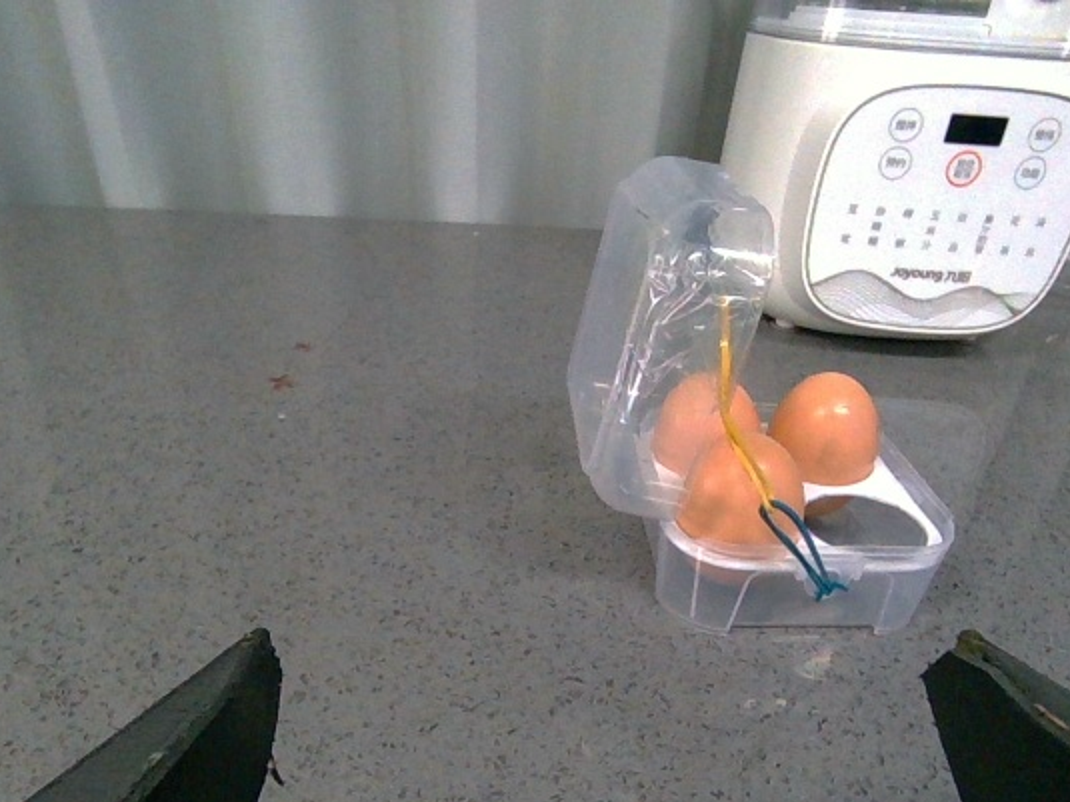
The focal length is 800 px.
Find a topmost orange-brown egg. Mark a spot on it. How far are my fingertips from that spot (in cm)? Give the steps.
Where the fingertips would meet: pixel (603, 660), depth ≈ 10.2 cm
Topmost orange-brown egg: pixel (825, 421), depth ≈ 28.8 cm
Forward = object depth - fingertip depth = 28.8 - 10.2 = 18.6 cm
Right of the fingertips ≈ 9.6 cm
Down from the fingertips ≈ -4.7 cm
Distance = √(forward² + right² + down²) = √(18.6² + 9.6² + (-4.7)²) = 21.5 cm
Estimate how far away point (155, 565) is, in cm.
28.5
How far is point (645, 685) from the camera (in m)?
0.244
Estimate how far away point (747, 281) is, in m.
0.198
